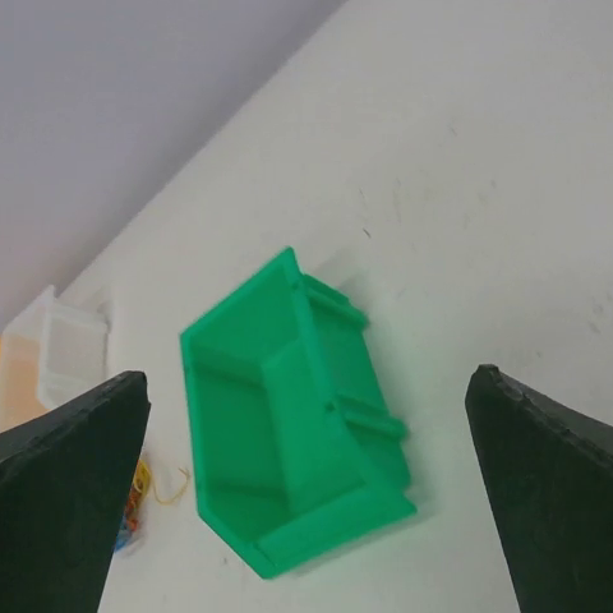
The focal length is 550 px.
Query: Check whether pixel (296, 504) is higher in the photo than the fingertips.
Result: No.
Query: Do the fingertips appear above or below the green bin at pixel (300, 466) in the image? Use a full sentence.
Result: In the image, the fingertips are above the green bin at pixel (300, 466).
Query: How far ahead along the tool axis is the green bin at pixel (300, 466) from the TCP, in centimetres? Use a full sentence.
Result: In the pointing direction, the distance still to close between the jaws and the green bin at pixel (300, 466) is 8.4 centimetres.
